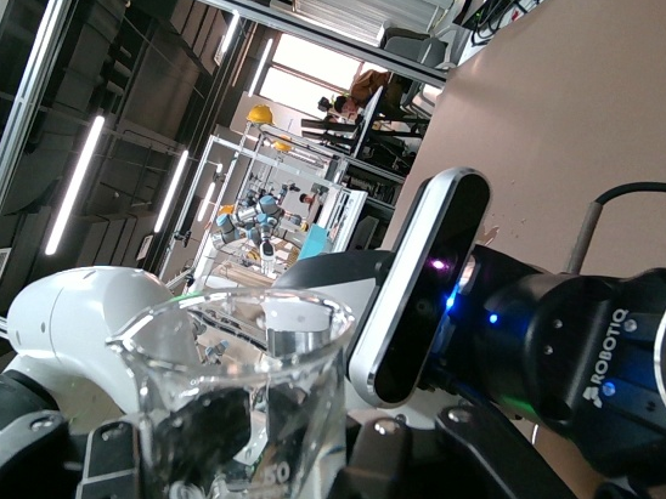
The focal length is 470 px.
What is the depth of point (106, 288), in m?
0.404
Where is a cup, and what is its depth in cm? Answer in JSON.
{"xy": [237, 369], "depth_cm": 10.2}
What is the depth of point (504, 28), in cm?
97.9
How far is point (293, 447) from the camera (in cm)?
9.9
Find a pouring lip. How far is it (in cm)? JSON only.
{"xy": [122, 341], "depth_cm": 10.9}
